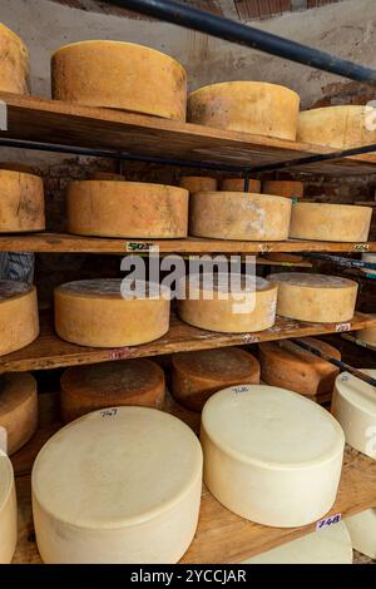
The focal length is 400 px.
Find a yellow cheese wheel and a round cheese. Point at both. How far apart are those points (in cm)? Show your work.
Yellow cheese wheel: pixel (120, 78), depth ≈ 84.5 cm
Round cheese: pixel (118, 489), depth ≈ 81.0 cm
Gap across the image ≈ 84.2 cm
Depth gap = 84.5 − 81.0 = 3.5 cm
Straight-line distance = √(gap across the image² + depth gap²) = √(84.2² + 3.5²) = 84.3 cm
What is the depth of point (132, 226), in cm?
92.8
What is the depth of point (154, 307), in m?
1.02
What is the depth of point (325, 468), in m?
0.93
